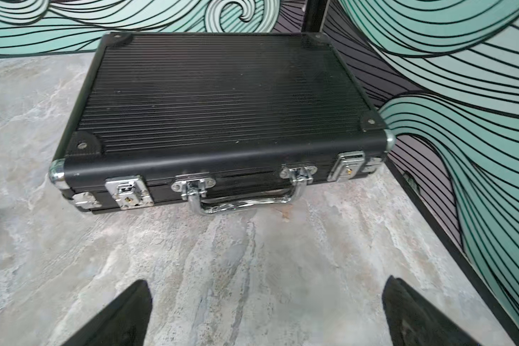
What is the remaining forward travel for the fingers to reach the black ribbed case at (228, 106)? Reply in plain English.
173 mm ahead.
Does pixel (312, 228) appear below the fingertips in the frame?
No.
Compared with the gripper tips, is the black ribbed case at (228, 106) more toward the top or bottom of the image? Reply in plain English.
The black ribbed case at (228, 106) is closer to the top edge than the gripper tips.
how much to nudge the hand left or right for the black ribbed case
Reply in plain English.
Roughly 33 mm left for the black ribbed case.
